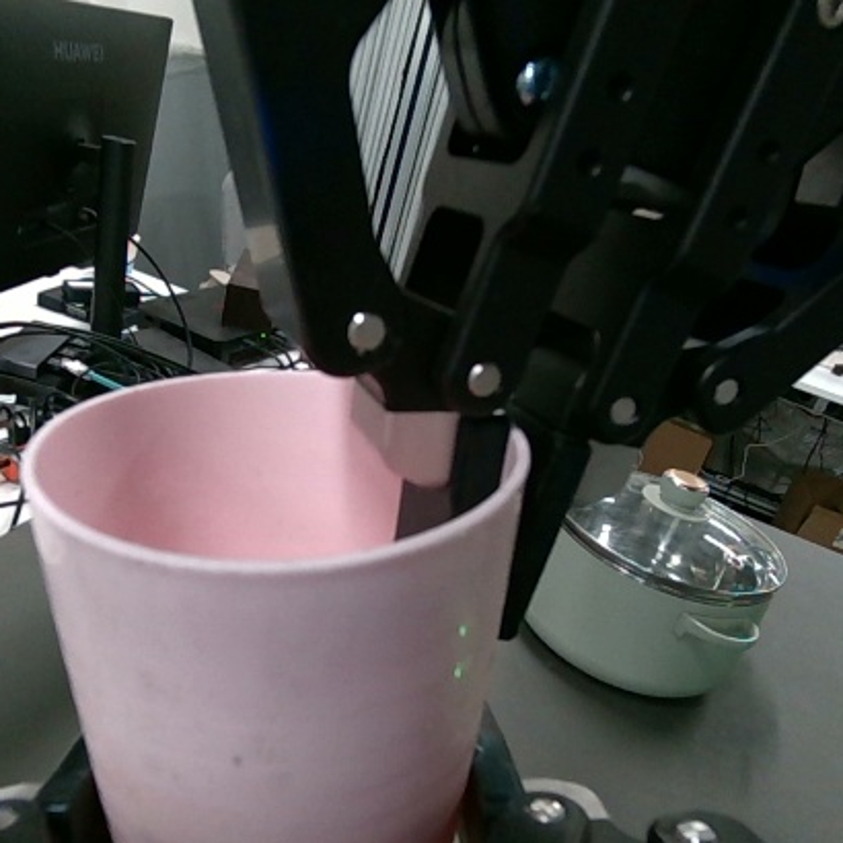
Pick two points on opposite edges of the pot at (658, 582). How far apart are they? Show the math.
Physical size: about 21.2 cm
Edge pixels: (614, 683), (706, 483)
Size in the image = sqrt((706 - 614)^2 + (683 - 483)^2) = 220 px
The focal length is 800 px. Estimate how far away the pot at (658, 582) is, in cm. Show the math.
Depth = focal length * physical size / size in the image = 800 * 21.2 / 220 = 77.1 cm
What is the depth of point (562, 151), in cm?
10.2
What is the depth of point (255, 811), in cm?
9.1
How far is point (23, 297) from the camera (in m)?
1.308
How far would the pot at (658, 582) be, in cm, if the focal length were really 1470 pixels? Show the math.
Depth = focal length * physical size / size in the image = 1470 * 21.2 / 220 = 141.7 cm
